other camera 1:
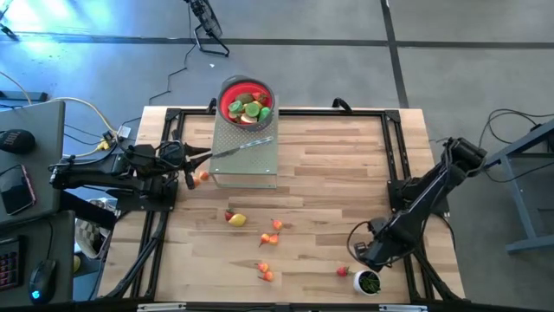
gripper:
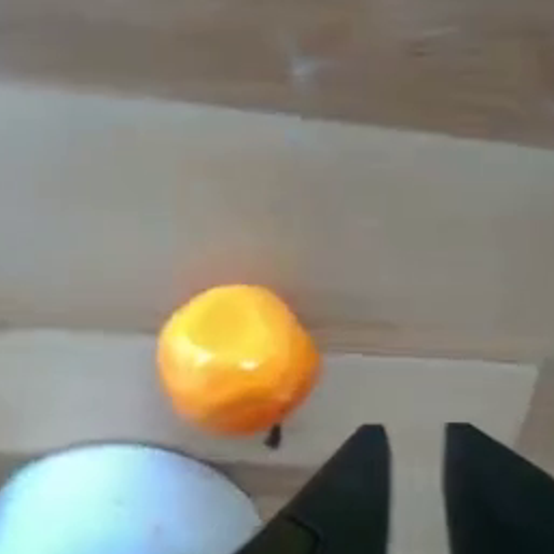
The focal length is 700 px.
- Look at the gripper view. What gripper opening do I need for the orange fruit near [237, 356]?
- 3.2 centimeters
